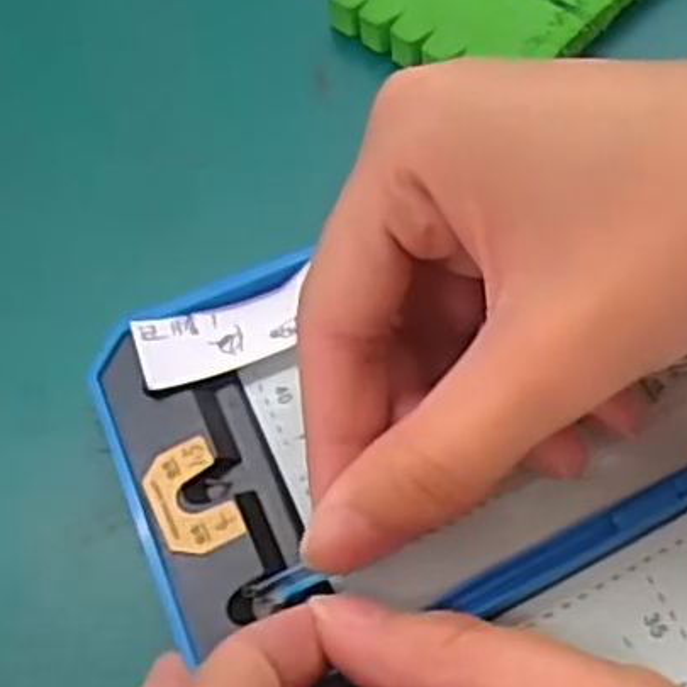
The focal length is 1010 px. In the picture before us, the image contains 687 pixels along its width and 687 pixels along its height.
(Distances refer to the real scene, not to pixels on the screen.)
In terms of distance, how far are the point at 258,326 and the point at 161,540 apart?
2.02 inches

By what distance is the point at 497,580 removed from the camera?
19.3cm

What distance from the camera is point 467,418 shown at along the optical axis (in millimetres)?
175

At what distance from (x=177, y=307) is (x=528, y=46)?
0.12m

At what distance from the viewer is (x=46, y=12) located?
0.32m

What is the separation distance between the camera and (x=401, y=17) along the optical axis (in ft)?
0.90

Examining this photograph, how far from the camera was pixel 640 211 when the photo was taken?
163 millimetres

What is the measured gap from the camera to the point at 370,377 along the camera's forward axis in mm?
189

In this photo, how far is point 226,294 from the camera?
23.2 cm

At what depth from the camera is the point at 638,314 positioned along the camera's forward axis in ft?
0.54

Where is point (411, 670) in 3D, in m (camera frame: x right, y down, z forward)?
(0.012, 0.052, 0.169)

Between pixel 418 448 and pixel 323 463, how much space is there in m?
0.02

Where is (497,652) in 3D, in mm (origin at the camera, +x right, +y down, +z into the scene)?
(25, 49, 167)

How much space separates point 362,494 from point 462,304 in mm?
48

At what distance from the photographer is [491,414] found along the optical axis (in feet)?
0.57

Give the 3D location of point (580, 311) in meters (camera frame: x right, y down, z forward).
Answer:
(0.040, -0.005, 0.168)
